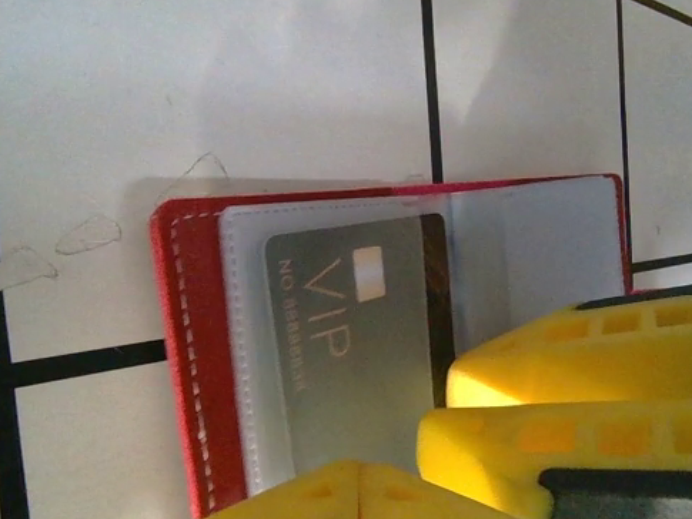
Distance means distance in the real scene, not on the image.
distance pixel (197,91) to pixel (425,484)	7.8 centimeters
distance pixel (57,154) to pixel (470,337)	10.0 centimeters
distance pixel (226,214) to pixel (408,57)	6.7 centimeters
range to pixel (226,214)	9.9 centimeters
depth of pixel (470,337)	14.2 centimeters
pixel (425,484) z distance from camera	8.1 centimeters
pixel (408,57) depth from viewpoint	13.9 centimeters
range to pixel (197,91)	10.5 centimeters
